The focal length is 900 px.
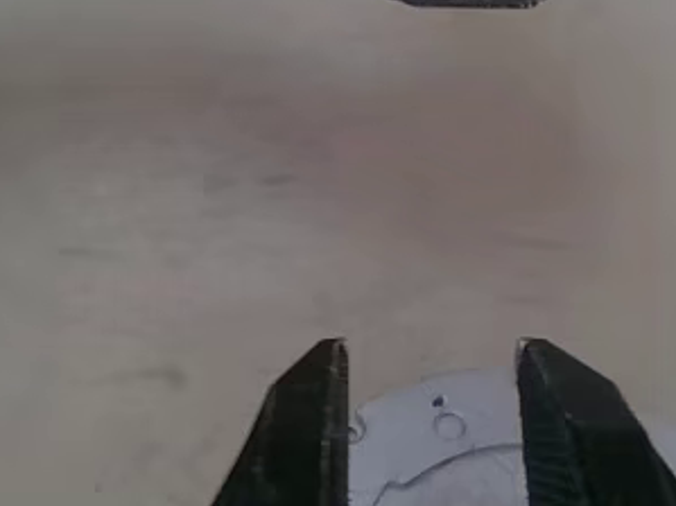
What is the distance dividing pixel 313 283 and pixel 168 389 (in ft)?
0.16

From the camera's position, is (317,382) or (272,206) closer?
(317,382)

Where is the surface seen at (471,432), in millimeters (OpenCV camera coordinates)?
(21, 28, 141)

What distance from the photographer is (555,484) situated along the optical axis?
0.08 meters

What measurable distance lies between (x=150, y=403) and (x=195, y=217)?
0.206 ft

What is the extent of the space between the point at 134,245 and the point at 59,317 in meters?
0.03

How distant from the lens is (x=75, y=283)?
26.1 cm

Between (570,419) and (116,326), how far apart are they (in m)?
0.19

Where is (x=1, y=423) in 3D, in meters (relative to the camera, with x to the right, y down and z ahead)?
(-0.088, 0.045, 0.235)

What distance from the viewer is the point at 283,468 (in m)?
0.08

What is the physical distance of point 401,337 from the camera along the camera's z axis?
0.24 metres

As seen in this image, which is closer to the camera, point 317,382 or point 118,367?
point 317,382

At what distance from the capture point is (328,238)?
10.28 inches

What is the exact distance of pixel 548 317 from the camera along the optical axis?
9.36 inches

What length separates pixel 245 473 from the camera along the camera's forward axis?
76 millimetres

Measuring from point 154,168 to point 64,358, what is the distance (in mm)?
71

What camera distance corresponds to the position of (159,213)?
27.5cm

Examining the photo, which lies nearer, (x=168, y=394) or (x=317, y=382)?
(x=317, y=382)

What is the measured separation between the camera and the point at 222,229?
0.27 meters

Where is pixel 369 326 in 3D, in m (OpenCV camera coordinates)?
(0.009, 0.020, 0.242)

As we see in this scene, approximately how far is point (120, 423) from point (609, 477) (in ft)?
0.58
